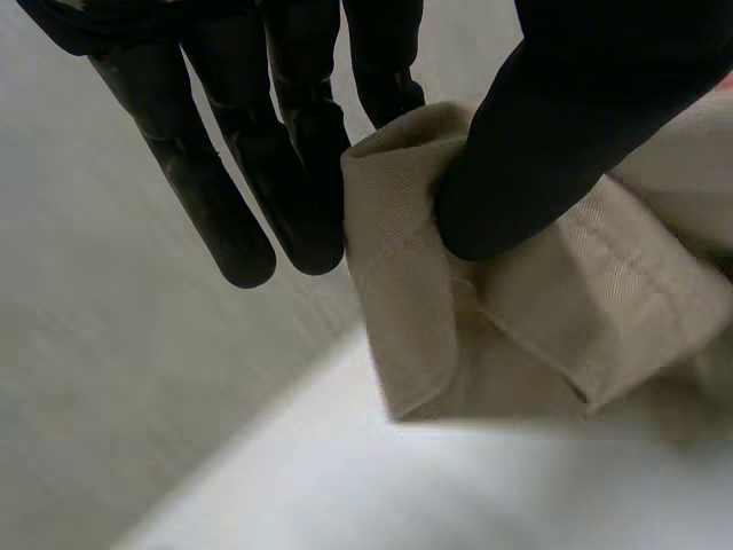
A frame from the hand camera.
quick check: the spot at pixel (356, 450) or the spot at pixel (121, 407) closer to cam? the spot at pixel (356, 450)
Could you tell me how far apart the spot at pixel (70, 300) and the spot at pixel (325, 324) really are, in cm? 29.4 centimeters
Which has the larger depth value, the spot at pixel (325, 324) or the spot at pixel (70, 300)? the spot at pixel (325, 324)
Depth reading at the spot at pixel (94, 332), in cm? 48.3 centimeters
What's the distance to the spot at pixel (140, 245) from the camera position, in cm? 50.5 centimeters
